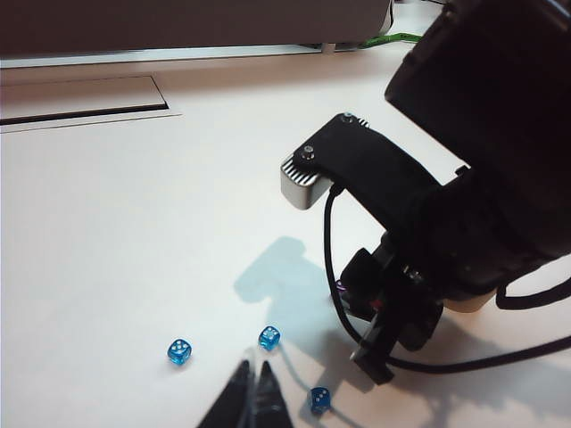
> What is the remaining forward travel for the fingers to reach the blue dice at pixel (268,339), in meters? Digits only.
0.141
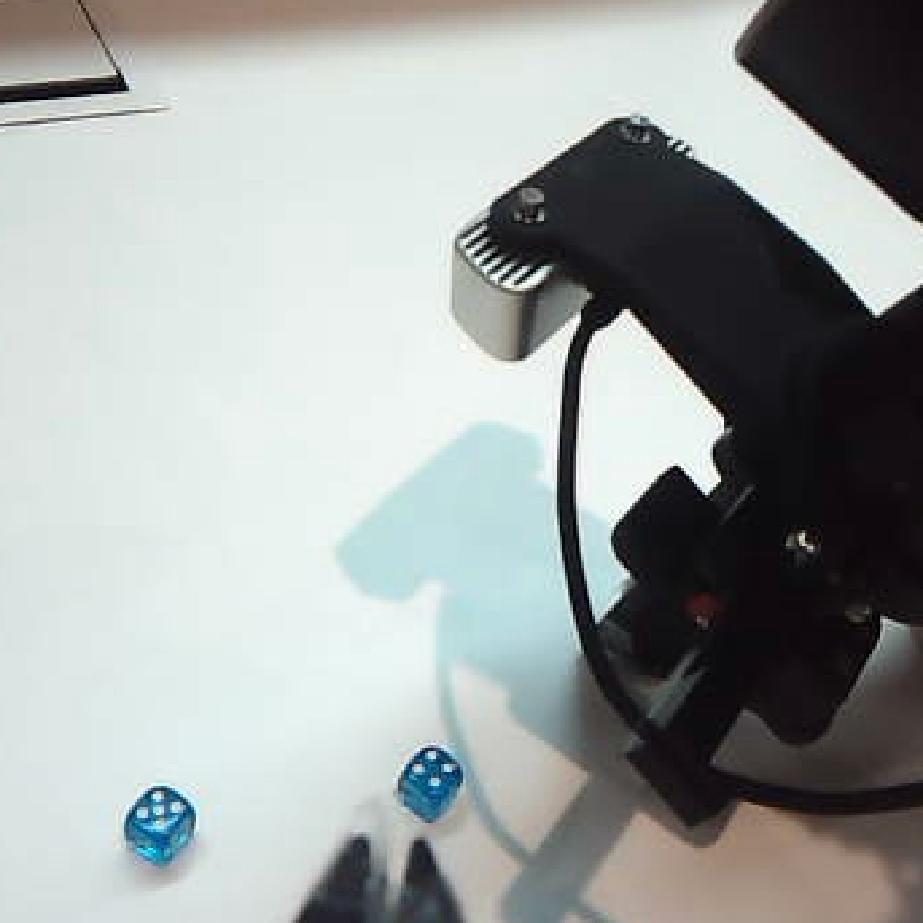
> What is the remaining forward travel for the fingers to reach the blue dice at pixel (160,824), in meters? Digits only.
0.122
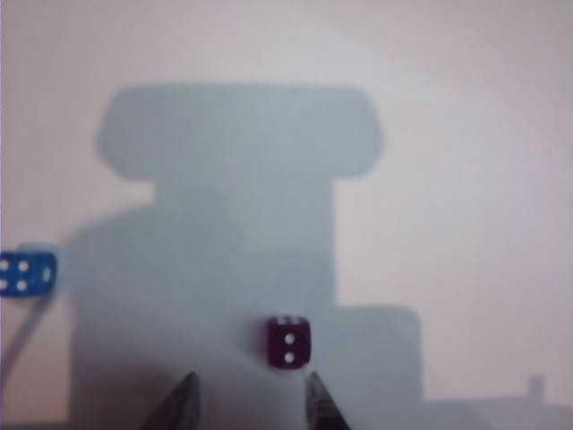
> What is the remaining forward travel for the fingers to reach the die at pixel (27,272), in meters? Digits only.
0.018
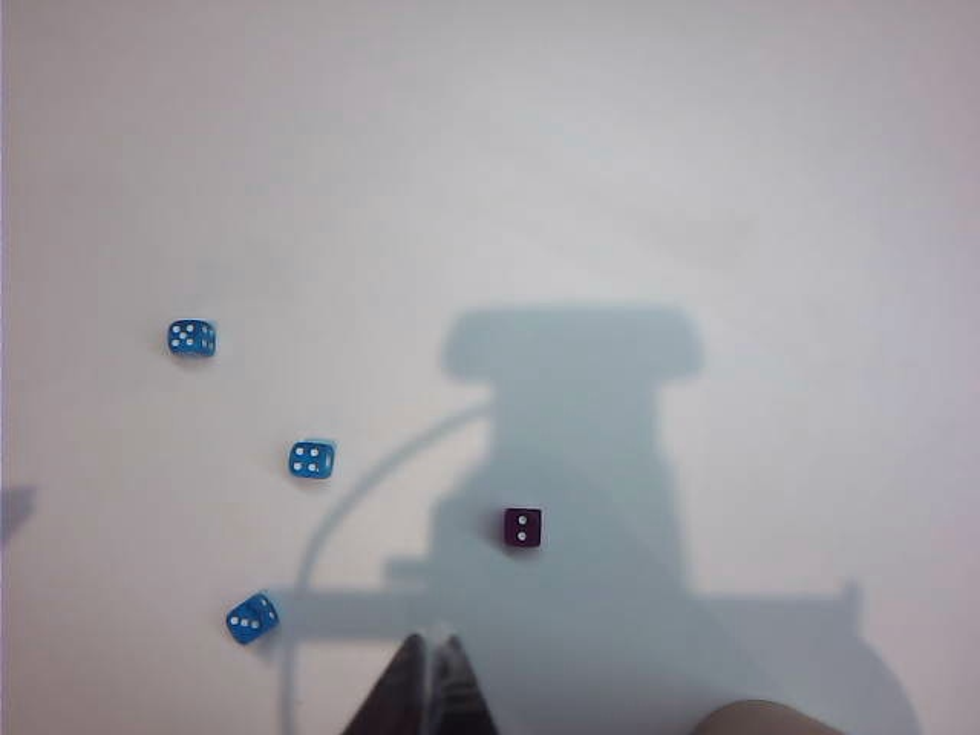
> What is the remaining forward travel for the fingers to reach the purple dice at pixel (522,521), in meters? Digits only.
0.099
